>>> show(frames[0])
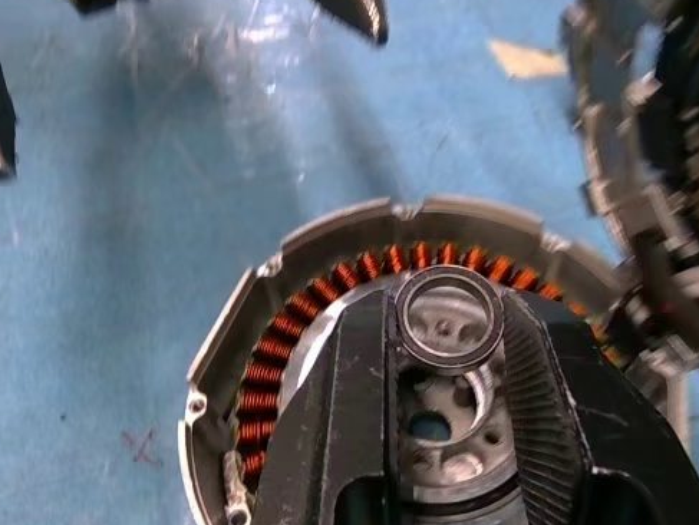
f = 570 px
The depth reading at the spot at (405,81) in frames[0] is 21.4 cm.
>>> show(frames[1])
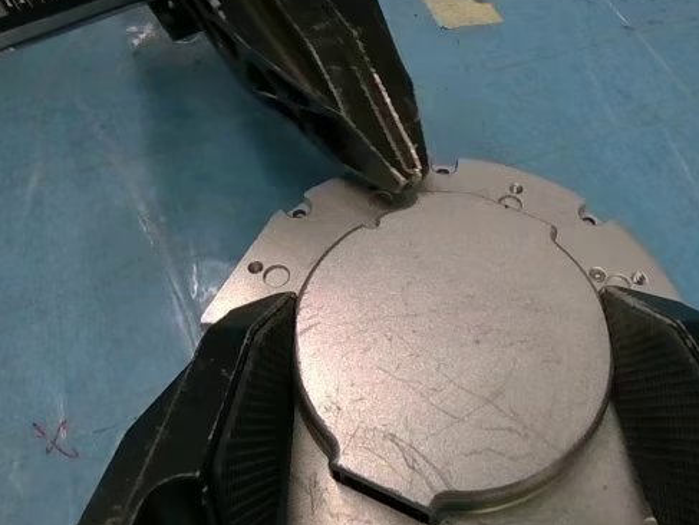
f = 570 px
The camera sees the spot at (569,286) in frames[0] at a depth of 12.5 cm.
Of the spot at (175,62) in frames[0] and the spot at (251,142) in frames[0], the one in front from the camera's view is the spot at (251,142) in frames[0].
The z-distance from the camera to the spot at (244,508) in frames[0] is 10.2 cm.
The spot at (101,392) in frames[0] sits 14.2 cm from the camera.
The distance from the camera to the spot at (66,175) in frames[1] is 16.8 cm.
